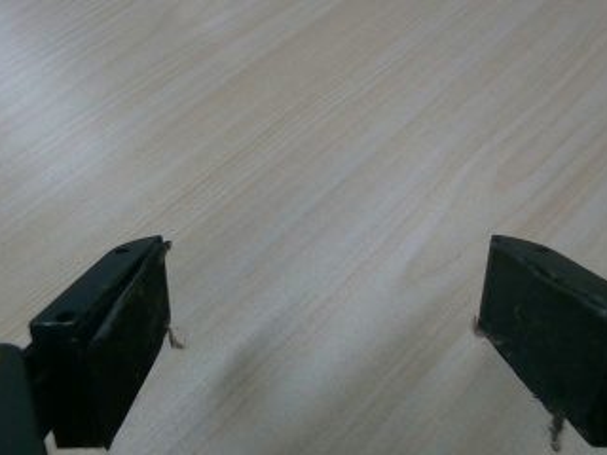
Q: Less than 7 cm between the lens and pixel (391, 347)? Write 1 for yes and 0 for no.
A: 0
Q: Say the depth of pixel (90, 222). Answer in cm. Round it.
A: 16 cm
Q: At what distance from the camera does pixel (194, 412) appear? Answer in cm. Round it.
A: 12 cm
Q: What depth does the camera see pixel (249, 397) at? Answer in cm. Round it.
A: 12 cm
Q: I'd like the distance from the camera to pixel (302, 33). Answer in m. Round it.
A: 0.21 m
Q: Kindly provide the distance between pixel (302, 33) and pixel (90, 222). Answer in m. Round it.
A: 0.14 m
